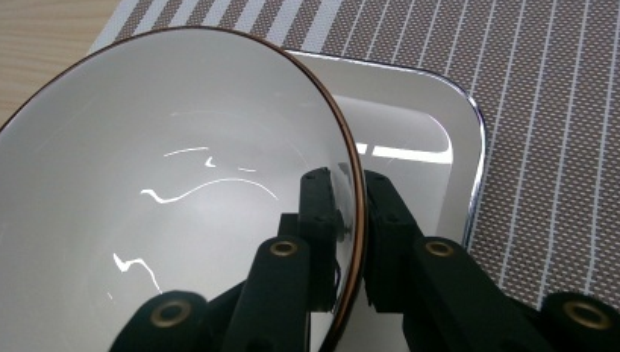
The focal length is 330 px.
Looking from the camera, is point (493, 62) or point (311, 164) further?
point (493, 62)

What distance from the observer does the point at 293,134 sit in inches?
3.92

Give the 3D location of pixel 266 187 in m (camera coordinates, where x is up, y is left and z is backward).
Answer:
(-0.004, 0.015, -0.116)

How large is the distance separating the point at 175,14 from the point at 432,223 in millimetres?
194

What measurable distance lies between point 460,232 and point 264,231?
7.1cm

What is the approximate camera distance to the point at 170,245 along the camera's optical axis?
0.125 m

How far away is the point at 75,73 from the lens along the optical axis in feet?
0.293

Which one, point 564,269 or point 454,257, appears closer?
point 454,257

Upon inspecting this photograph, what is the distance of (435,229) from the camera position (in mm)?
127

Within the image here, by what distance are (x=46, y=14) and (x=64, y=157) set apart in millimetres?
207

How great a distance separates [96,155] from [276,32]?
117mm

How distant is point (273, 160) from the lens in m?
0.110

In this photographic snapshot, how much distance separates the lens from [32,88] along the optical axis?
0.690 ft

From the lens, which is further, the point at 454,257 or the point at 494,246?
the point at 494,246

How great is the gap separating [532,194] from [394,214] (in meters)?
0.088

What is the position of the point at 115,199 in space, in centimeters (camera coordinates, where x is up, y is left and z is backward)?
(-0.8, 6.8, -11.5)

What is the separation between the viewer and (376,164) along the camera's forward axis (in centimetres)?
14.2

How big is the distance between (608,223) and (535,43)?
83 mm

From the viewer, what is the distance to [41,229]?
97 mm

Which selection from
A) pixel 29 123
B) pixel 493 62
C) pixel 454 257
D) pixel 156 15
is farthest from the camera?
pixel 156 15

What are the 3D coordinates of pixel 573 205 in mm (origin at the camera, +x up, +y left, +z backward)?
(-11, -99, -121)

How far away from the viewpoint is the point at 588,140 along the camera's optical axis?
12.8 cm

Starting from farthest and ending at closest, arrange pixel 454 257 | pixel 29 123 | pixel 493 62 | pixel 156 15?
pixel 156 15 → pixel 493 62 → pixel 29 123 → pixel 454 257
